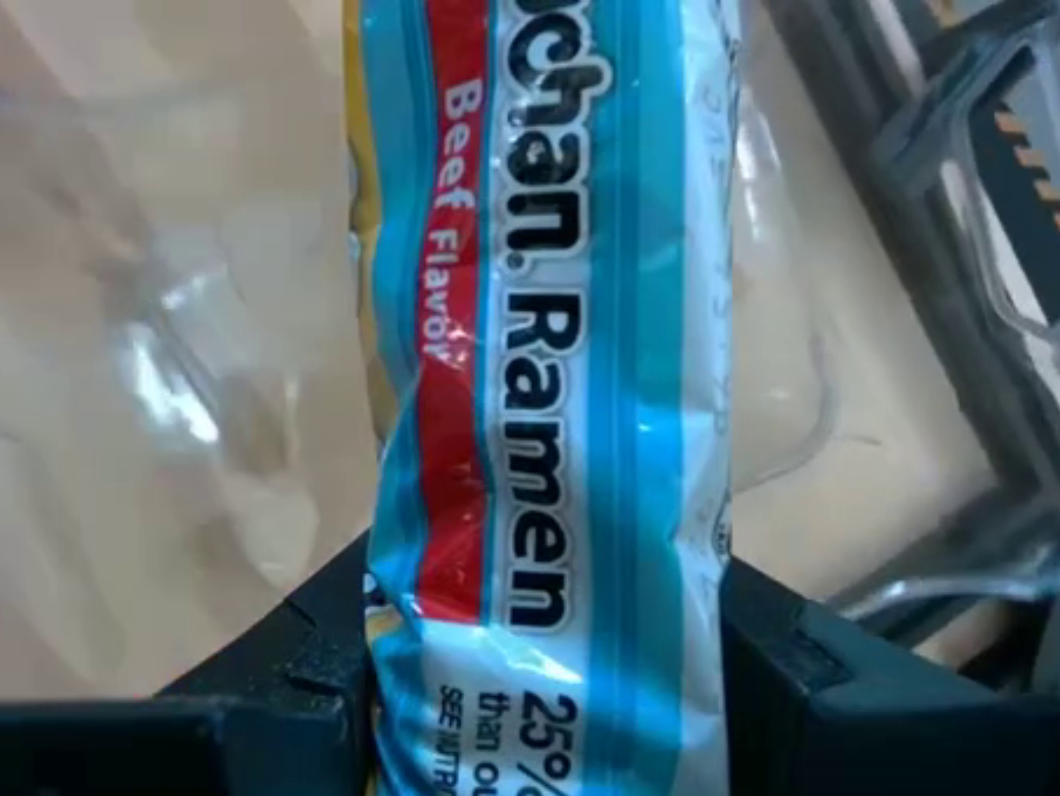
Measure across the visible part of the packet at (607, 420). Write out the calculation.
Actual size ≈ 2.8 cm
Edges: (396, 420), (726, 420)
Size in pixels = 726 - 396 = 330 px
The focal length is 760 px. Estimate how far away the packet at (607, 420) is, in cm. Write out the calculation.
Depth = focal length × actual size / size in pixels = 760 × 2.8 / 330 = 6.4 cm
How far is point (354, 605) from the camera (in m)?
0.074
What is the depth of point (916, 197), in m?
0.278
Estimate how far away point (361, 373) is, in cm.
25.8
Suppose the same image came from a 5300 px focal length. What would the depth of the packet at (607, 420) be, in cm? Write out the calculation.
Depth = focal length × actual size / size in pixels = 5300 × 2.8 / 330 = 45.0 cm
